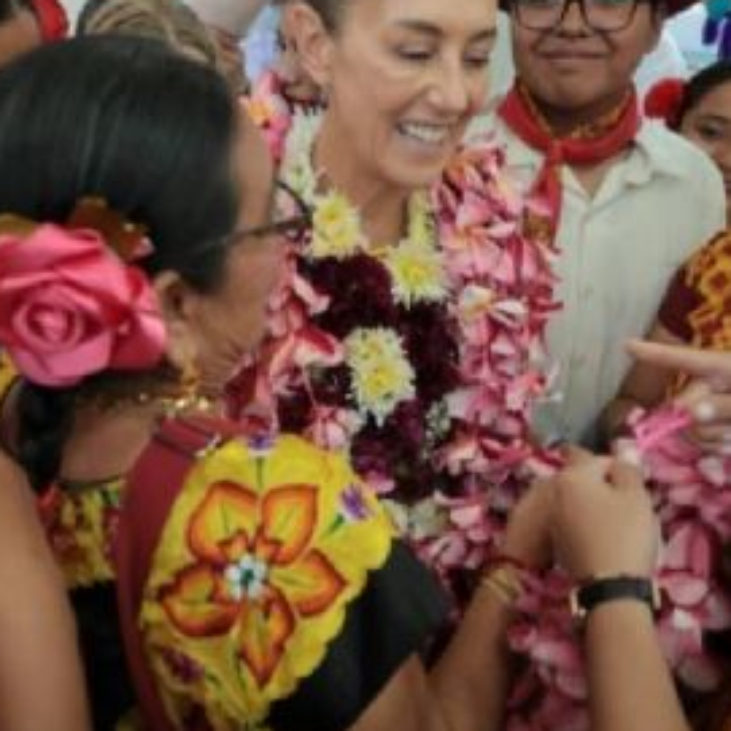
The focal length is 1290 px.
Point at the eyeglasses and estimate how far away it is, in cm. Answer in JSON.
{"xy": [589, 1], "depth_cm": 127.0}
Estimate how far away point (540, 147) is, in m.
1.33
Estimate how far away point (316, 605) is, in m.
0.62
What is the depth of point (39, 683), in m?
0.59
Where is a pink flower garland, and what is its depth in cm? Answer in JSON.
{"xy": [484, 360], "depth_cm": 103.9}
